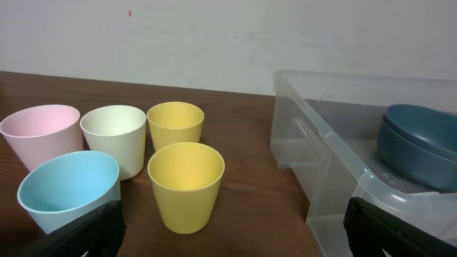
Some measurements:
<question>If the yellow cup near (186,165) were nudged slightly to the left from the camera's view, would the yellow cup near (186,165) and the pale white cup near (113,124) end up closer together or further apart?
(a) further apart (b) closer together</question>
<answer>(b) closer together</answer>
<question>As the wrist camera sees it, which direction, left or right, takes the gripper away from contact with the yellow cup near (186,165)?
(a) right (b) left</question>
<answer>(a) right</answer>
<question>Should a centred tool travel towards or away from the left side of the frame to grab the blue bowl near (421,165)?
(a) away from (b) towards</question>
<answer>(a) away from</answer>
<question>Cropping away the half of the image without the blue bowl near (421,165), which half would be kept, left or right?
(a) left (b) right</question>
<answer>(b) right</answer>
